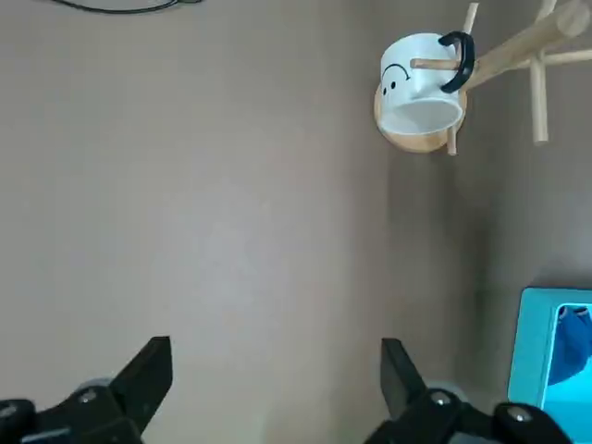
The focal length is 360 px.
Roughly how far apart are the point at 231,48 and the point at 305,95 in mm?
142

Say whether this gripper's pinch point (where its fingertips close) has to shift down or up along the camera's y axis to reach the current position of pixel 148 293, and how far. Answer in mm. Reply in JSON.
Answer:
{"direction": "down", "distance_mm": 69}

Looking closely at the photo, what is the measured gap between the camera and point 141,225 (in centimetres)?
62.5

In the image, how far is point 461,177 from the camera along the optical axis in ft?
2.014

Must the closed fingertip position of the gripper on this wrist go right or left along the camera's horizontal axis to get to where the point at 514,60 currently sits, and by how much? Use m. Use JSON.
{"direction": "right", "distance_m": 0.207}

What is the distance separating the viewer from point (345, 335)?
2.148ft

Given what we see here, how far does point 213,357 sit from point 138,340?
0.141 m

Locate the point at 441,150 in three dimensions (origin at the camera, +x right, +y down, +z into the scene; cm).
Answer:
(24.5, -13.1, 60.7)

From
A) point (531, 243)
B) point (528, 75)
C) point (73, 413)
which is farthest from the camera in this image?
point (531, 243)

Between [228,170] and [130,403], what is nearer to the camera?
[130,403]

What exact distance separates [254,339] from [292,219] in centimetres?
23.2

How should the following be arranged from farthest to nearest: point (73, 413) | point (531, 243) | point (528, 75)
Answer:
point (531, 243) > point (528, 75) > point (73, 413)

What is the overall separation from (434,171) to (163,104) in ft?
1.546

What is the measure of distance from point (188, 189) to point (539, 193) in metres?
0.608

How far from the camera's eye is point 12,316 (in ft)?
2.123

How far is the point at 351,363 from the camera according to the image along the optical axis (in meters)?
0.663

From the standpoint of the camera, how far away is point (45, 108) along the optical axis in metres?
0.596

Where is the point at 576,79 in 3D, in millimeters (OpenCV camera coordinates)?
(462, -245, 589)

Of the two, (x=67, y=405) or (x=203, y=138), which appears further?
(x=203, y=138)

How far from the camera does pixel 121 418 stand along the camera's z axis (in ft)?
0.269

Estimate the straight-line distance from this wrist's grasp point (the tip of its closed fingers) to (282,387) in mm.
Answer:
570

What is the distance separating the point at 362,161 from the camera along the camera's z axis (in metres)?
0.610

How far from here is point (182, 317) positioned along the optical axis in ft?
2.128

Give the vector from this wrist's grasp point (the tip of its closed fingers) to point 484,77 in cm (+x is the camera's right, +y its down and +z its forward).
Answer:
(20.9, -21.2, 22.6)

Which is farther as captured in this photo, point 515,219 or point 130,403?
point 515,219

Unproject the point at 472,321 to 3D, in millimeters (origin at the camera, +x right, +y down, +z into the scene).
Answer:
(319, 172, 651)

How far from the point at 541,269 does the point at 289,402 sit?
1.705ft
